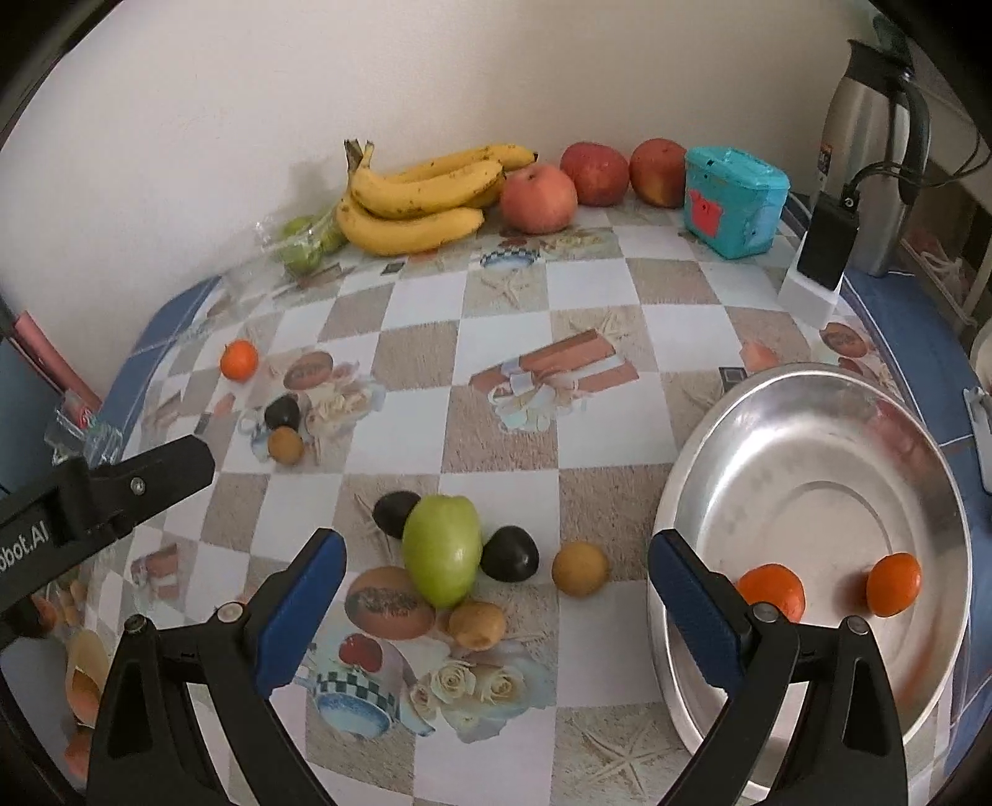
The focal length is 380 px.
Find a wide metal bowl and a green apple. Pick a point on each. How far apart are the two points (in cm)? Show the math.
Wide metal bowl: at (811, 471), depth ≈ 16.2 cm
Green apple: at (442, 532), depth ≈ 15.6 cm
Difference in the image plane ≈ 20.6 cm
Depth difference = 16.2 − 15.6 = 0.6 cm
Straight-line distance = √(difference in the image plane² + depth difference²) = √(20.6² + 0.6²) = 20.6 cm
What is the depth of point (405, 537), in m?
0.162
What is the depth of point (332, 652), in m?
0.166
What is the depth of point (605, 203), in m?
0.331
